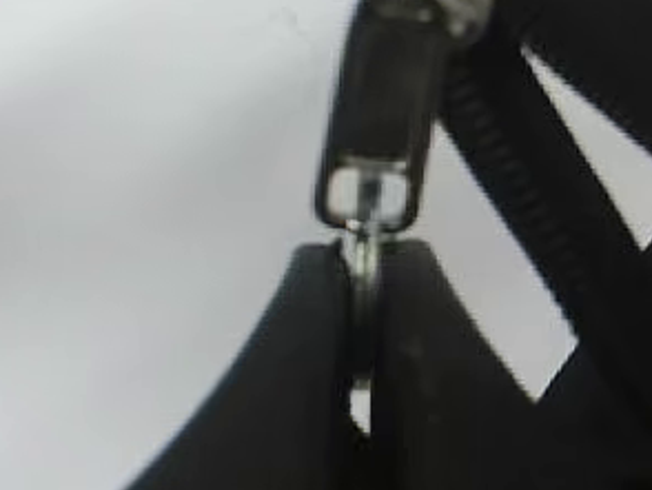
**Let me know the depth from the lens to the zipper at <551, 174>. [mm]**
about 112 mm

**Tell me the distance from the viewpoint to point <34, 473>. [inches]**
about 13.7 in

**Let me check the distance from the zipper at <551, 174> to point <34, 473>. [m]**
about 0.271 m

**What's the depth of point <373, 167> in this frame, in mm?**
about 101 mm

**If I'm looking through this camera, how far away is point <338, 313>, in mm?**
about 102 mm

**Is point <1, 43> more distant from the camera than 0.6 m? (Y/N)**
N

